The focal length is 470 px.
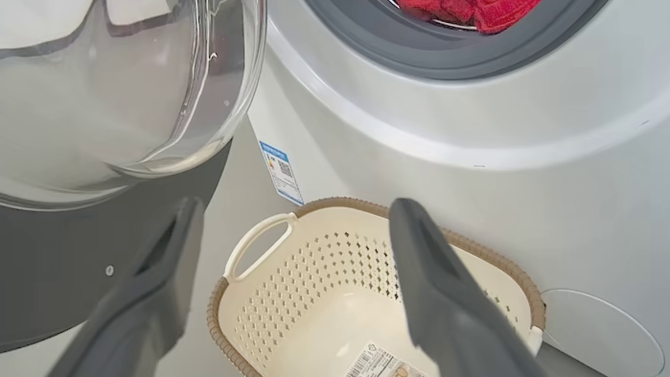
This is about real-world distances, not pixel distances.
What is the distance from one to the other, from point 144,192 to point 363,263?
321mm

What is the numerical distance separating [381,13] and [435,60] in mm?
95

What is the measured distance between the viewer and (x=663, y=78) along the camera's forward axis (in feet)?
0.93

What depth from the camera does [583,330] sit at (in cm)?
45.6

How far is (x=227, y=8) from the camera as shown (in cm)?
31.7

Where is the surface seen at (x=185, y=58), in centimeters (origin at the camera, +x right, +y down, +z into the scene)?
(-10.1, -8.6, 29.9)

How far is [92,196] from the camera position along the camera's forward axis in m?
0.29

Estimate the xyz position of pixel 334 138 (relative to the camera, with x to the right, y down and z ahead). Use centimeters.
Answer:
(-0.3, -5.7, 53.8)

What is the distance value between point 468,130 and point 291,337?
327 millimetres

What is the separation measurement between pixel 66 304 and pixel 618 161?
370 millimetres

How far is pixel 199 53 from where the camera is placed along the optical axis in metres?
0.31

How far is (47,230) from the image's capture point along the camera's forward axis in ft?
0.89

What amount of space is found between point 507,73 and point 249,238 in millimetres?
310

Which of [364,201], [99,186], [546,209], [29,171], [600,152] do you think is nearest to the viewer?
[29,171]

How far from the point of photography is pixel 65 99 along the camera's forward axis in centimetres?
23.2

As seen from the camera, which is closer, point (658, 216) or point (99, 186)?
point (99, 186)

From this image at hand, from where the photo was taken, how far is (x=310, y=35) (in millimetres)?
483

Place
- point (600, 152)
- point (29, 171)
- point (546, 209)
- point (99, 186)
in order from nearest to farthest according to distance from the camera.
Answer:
point (29, 171), point (99, 186), point (600, 152), point (546, 209)

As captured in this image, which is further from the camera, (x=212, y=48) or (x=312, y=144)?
(x=312, y=144)

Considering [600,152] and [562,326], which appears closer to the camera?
[600,152]

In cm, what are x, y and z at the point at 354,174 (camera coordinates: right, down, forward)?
(2.0, -1.7, 55.7)

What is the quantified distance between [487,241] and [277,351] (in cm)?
27.2

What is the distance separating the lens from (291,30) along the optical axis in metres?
0.49
